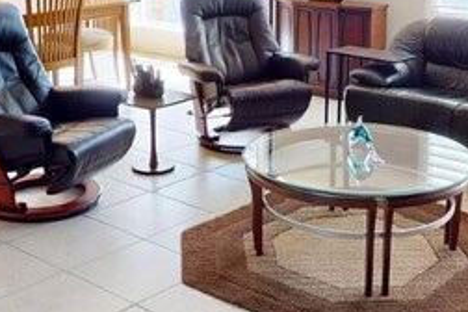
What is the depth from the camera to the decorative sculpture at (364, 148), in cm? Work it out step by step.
Opposite edges: (350, 124), (369, 176)
Actual size across the view ≈ 25.5 cm
Size in pixels = sqrt((369 - 350)^2 + (176 - 124)^2) = 55 px
Focal length ≈ 810 px
Depth = focal length * actual size / size in pixels = 810 * 25.5 / 55 = 375.5 cm
